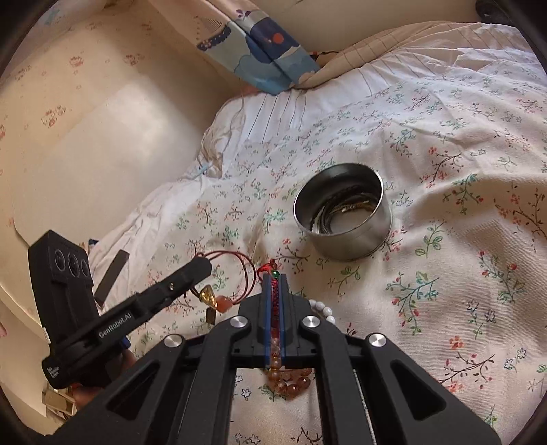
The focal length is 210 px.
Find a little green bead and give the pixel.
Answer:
(275, 274)

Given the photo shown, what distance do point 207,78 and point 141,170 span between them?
2.314ft

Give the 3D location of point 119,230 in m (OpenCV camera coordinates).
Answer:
(-0.479, 0.003, 0.519)

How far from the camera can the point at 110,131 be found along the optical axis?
23.98 inches

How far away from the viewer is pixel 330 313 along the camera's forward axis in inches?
6.85

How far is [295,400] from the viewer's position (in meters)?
0.131

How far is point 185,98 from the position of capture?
34.10 inches

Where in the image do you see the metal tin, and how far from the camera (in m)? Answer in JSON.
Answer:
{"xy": [345, 222], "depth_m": 0.232}

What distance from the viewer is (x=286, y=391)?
139 mm

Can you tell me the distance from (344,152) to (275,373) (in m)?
0.298

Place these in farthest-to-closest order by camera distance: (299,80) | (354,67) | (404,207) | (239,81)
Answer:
(239,81)
(299,80)
(354,67)
(404,207)

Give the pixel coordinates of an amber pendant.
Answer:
[209,294]

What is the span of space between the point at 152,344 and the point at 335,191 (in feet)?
1.150

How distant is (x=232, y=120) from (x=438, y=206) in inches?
30.37

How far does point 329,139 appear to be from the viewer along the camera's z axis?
1.229 ft

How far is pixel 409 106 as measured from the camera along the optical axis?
0.273 metres

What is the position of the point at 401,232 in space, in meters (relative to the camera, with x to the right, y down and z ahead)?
(0.124, 0.003, 0.181)

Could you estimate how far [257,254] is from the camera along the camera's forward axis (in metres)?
0.296

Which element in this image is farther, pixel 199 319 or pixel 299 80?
pixel 299 80

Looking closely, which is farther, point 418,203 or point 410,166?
point 410,166
